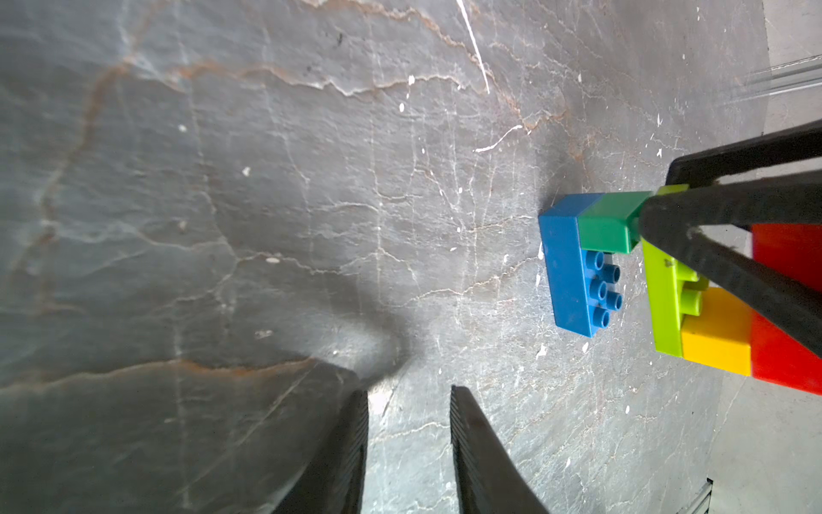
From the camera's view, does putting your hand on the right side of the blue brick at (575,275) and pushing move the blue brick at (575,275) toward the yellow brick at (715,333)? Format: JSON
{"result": "no"}
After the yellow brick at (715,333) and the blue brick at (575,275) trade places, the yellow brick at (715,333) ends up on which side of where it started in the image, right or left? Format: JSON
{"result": "left"}
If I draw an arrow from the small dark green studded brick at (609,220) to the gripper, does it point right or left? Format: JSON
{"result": "left"}
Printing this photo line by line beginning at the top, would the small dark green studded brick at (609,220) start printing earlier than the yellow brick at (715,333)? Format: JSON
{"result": "yes"}
